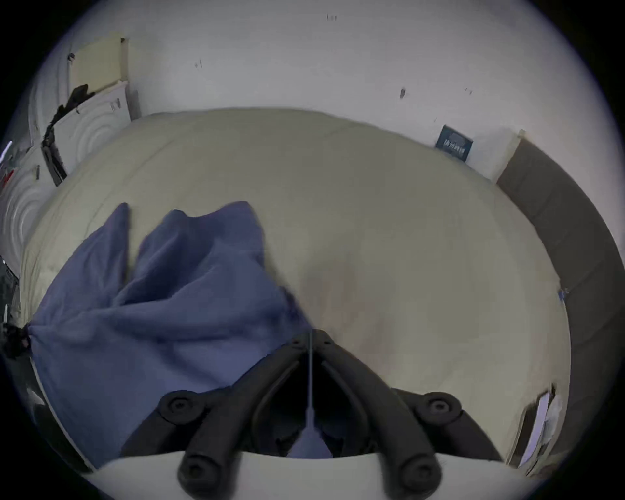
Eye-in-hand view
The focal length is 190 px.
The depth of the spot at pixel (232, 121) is 40 cm.
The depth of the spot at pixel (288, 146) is 30 cm.
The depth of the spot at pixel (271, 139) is 32 cm.
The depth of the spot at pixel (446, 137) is 57 cm.
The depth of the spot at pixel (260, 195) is 21 cm.
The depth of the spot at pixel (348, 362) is 7 cm.
